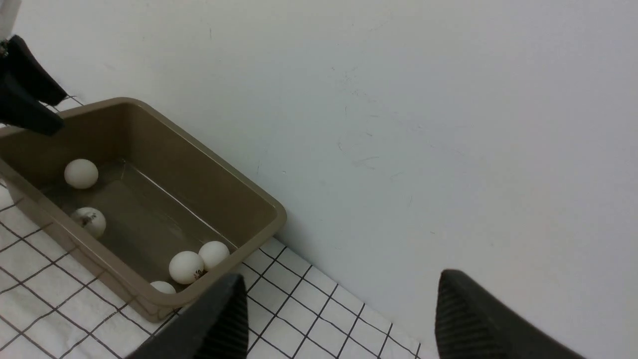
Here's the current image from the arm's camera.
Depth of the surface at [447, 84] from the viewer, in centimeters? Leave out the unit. 49.1
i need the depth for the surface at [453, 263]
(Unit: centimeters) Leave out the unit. 58.2
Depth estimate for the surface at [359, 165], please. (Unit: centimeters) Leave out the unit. 58.2
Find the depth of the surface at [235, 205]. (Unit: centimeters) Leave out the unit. 63.6
